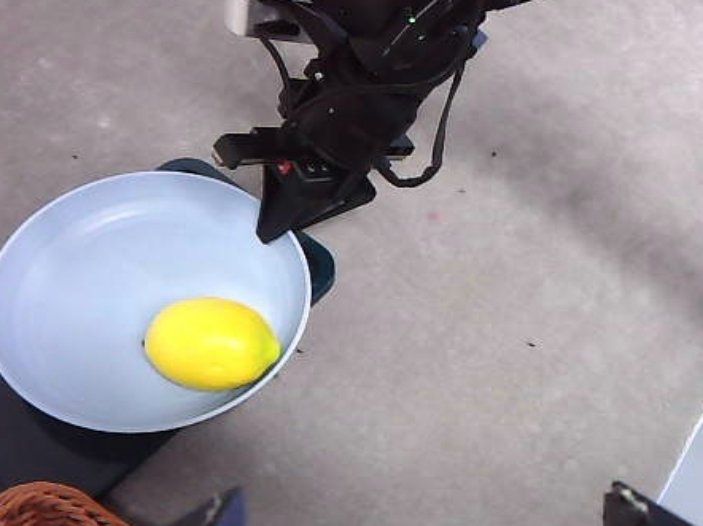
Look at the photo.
- Any idea how wide the lemon at x=212, y=345 is, in mm? Answer in a sentence.
- The physical width of the lemon at x=212, y=345 comes out to 57 millimeters.
- What's the end-to-end length of the lemon at x=212, y=345, in mm? Answer in a sentence.
- The longest measurement of the lemon at x=212, y=345 is around 80 millimeters.
